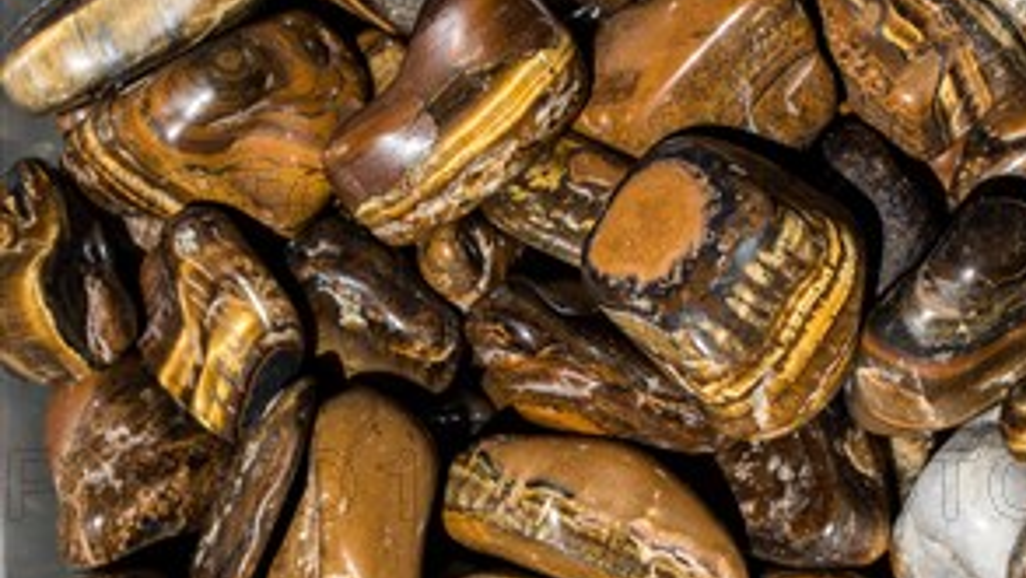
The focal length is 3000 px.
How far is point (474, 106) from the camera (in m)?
0.253
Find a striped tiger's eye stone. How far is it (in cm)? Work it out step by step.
Pixel: (733, 281)
Edges: (642, 166), (824, 404)
Span in pixels = √((824 - 642)² + (404 - 166)²) = 300 px
Physical span ≈ 2.5 cm
Distance from the camera = focal length · physical span / span in pixels = 3000 · 2.5 / 300 = 25.0 cm
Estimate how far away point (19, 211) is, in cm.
26.6
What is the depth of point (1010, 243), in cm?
25.2
